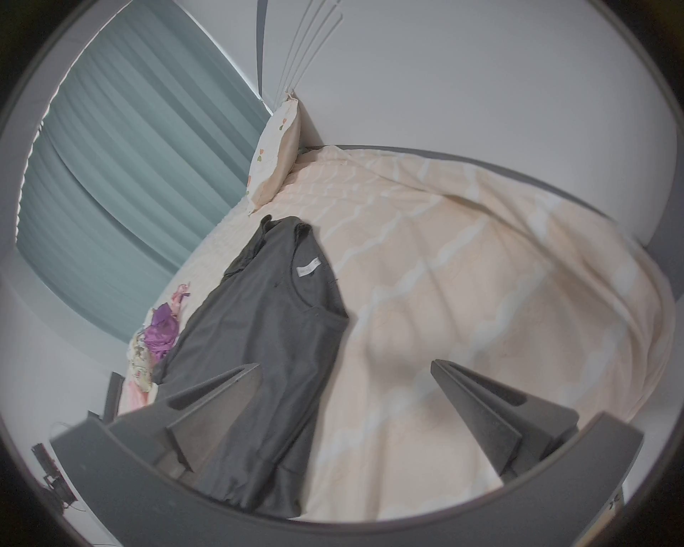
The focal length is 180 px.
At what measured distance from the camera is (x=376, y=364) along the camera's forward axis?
0.419 feet

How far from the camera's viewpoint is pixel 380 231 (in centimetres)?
21.9

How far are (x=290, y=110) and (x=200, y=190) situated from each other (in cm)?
124.4

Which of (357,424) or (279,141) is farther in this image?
(279,141)

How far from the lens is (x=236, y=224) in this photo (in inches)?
26.22

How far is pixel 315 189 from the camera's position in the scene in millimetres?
425

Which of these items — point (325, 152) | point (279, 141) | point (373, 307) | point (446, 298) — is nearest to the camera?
point (446, 298)

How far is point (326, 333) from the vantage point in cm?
15.7

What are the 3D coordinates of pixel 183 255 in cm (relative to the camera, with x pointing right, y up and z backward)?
(-147.8, 16.6, -139.9)

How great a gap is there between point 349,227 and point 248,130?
5.039ft

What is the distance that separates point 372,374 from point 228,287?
1.124 ft

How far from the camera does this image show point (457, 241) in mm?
160

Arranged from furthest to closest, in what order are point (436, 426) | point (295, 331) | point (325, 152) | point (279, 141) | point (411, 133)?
point (325, 152) → point (279, 141) → point (411, 133) → point (295, 331) → point (436, 426)

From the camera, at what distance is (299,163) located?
664mm

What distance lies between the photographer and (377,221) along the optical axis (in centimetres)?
23.2

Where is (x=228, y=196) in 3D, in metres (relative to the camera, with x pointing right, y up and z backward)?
(-0.935, 0.642, -1.324)

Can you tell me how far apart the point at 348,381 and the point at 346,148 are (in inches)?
20.71

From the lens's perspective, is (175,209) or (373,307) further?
(175,209)

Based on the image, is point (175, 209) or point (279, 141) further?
point (175, 209)

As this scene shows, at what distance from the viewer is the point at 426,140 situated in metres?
0.206

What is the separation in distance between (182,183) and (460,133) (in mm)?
1765

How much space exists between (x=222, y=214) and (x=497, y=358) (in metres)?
1.795

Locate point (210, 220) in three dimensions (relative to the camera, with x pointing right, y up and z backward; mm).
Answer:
(-1125, 459, -1355)
